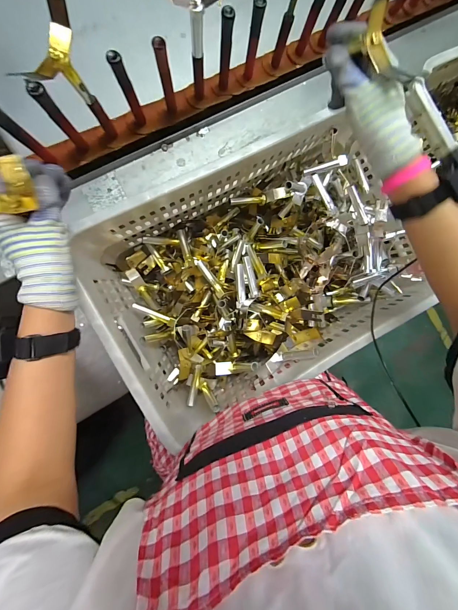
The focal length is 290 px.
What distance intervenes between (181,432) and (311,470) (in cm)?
22.2

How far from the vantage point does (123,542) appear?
0.845ft

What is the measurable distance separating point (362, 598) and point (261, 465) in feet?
0.357

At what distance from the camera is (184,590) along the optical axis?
0.698 feet

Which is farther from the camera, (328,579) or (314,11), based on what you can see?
(314,11)

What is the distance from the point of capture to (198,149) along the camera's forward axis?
0.500m

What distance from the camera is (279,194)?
1.696ft

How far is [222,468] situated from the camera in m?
0.281

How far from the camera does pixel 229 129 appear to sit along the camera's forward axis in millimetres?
502

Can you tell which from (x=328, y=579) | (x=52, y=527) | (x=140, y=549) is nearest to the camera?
(x=328, y=579)

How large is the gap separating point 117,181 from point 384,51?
426 mm

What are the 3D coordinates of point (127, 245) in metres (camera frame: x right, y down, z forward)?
(-0.195, -0.126, 0.585)

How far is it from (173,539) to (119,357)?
8.72 inches

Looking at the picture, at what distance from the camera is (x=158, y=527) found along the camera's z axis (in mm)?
260

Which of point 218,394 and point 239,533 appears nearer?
point 239,533

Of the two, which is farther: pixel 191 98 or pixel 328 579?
pixel 191 98

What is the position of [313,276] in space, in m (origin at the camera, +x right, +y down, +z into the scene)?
(0.161, -0.059, 0.520)

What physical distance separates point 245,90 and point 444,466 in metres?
0.593

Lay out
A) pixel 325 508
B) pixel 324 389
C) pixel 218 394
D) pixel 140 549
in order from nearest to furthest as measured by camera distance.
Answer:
pixel 325 508 < pixel 140 549 < pixel 324 389 < pixel 218 394

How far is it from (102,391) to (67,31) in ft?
2.095

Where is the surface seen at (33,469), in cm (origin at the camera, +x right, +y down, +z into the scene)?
(-18.7, 15.5, 32.5)

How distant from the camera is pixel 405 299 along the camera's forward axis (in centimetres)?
48.0

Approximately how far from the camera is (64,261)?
336 millimetres
